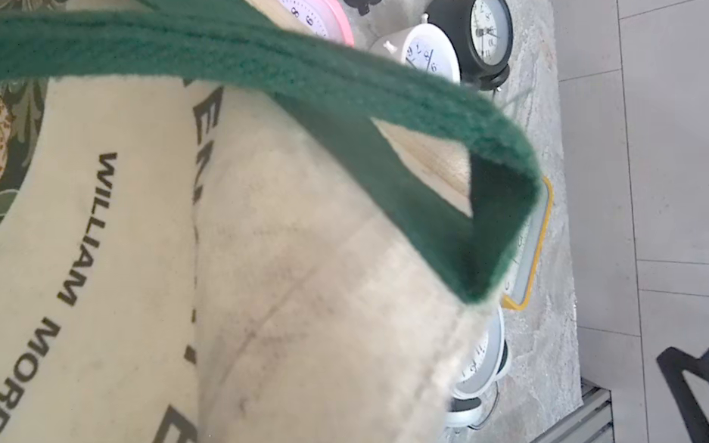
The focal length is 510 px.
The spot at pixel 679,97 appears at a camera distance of 70.3 centimetres.
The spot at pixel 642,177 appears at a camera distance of 74.1 centimetres.
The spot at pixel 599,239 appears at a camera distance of 78.5 centimetres.
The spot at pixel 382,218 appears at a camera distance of 8.2 centimetres.
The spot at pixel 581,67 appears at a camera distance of 75.8 centimetres.
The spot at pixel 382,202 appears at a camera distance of 8.3 centimetres.
